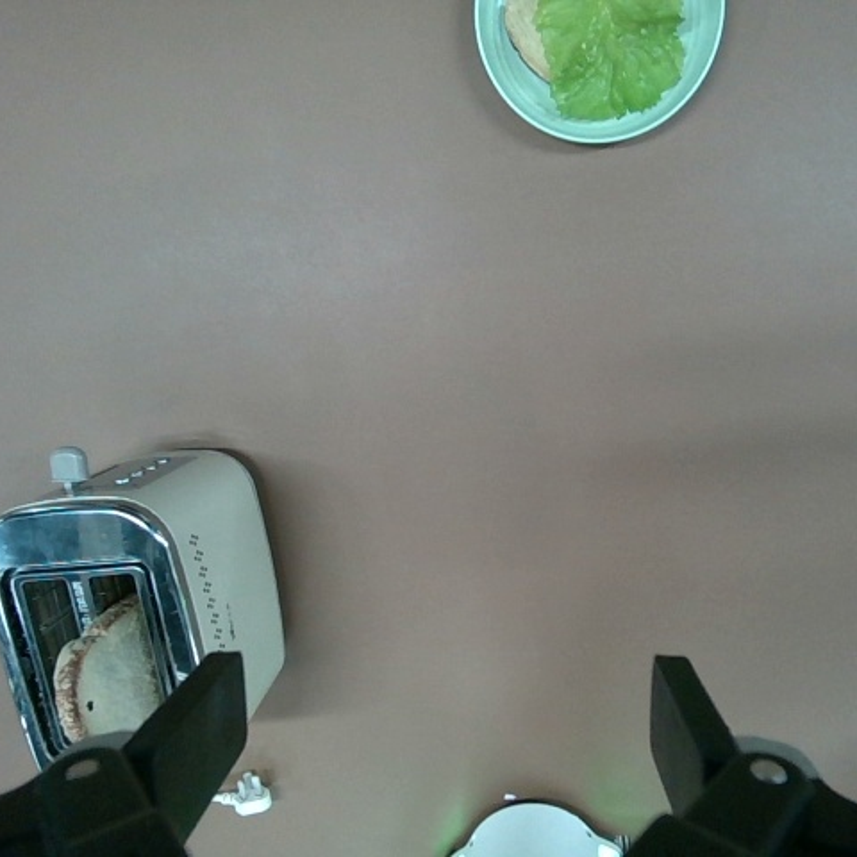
Along the approach direction, how far is the cream toaster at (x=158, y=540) past the fingertips?
1) 47.0 cm
2) 67.1 cm
3) 32.9 cm
4) 23.1 cm
3) 32.9 cm
I need to center on the cream toaster. Shift left or right?
1) left
2) right
1) left
